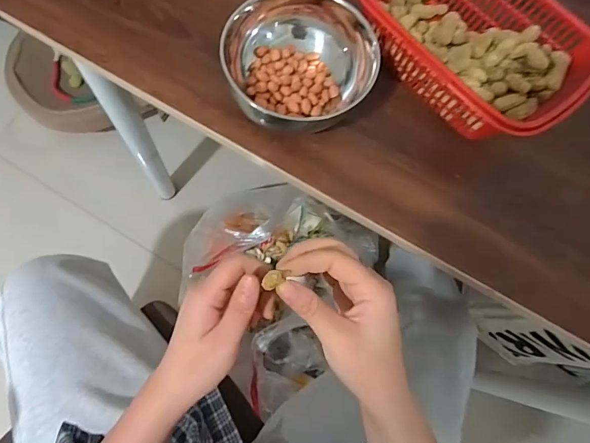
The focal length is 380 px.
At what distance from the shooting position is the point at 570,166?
0.39m

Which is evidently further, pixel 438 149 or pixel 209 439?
pixel 209 439

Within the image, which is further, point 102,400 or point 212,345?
point 102,400

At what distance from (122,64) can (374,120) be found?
0.829ft

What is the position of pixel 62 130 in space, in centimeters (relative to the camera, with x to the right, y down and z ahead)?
(-64.5, -25.2, 94.6)

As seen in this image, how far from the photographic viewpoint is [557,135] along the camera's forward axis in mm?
386

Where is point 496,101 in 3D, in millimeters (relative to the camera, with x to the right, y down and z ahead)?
(171, -106, 350)

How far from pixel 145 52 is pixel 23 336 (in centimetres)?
38.1

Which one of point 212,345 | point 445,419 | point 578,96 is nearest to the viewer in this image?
point 212,345

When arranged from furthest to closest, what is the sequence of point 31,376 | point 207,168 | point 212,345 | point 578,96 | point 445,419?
1. point 207,168
2. point 445,419
3. point 31,376
4. point 578,96
5. point 212,345

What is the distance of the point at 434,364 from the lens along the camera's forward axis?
0.58m

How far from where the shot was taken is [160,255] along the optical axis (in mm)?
949

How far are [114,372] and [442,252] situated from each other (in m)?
0.39

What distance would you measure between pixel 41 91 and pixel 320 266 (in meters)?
0.99

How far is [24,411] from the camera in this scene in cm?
42.0

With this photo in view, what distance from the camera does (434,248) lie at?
0.35 metres

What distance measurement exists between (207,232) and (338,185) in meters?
0.30

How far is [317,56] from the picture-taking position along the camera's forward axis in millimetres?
353

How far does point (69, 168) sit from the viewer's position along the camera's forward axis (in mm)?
1023

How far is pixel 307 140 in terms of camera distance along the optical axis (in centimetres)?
35.2

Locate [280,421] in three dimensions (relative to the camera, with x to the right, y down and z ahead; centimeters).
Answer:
(-2.6, 26.8, 54.5)

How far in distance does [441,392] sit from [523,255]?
30.0 centimetres

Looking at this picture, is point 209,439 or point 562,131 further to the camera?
point 209,439
